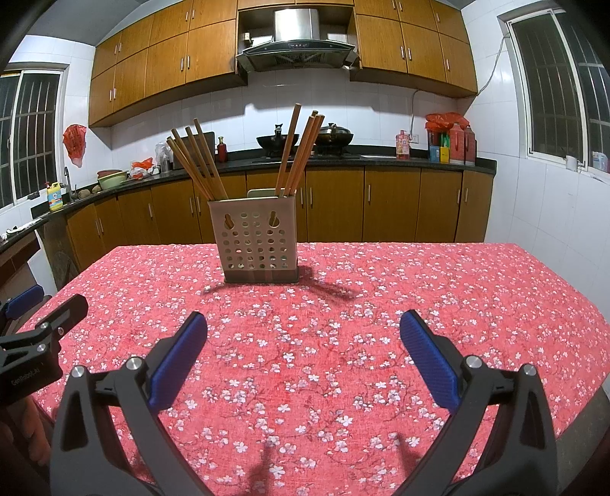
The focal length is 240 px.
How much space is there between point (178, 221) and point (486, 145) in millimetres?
2525

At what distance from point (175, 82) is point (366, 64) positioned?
143.6 cm

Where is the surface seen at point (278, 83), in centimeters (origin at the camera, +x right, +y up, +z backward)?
(-21.7, 139.7, -161.9)

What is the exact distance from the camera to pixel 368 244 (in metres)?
0.510

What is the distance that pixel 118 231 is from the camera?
1.433 m

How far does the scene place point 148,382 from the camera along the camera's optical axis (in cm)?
5.5

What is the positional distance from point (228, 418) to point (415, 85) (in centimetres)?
229.9

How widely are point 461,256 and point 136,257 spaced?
775mm

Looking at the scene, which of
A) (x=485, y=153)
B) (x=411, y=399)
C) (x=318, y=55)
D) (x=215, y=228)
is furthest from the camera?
(x=485, y=153)

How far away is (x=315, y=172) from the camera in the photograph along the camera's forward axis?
1397 millimetres

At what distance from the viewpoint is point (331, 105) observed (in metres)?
1.702

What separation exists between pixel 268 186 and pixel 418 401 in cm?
140.6

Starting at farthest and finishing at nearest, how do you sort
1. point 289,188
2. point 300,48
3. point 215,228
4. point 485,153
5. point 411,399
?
point 485,153 > point 300,48 > point 215,228 > point 289,188 > point 411,399

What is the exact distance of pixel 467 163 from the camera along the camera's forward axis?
153.6 centimetres

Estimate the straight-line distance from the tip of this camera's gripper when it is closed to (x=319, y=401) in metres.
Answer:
0.119

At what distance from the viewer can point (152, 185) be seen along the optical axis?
1.385m

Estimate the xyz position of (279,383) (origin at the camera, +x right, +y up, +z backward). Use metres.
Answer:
(-0.025, -0.133, -0.205)

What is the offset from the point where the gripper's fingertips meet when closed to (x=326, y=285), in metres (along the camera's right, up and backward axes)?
(0.035, -0.021, -0.241)

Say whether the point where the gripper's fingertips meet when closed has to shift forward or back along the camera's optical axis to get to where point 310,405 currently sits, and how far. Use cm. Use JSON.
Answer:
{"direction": "forward", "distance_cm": 5.2}

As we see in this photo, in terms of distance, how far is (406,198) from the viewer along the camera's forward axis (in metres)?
1.464

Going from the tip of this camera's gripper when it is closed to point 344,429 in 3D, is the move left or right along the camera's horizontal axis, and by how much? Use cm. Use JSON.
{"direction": "right", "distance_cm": 3.4}

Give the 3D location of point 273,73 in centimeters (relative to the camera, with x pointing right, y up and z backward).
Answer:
(-26.1, 149.6, -157.8)

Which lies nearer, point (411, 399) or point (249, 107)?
point (411, 399)

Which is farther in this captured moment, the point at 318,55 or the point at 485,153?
the point at 485,153

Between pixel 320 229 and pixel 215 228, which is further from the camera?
pixel 320 229

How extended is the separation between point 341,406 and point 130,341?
28.0 centimetres

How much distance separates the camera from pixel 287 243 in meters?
0.354
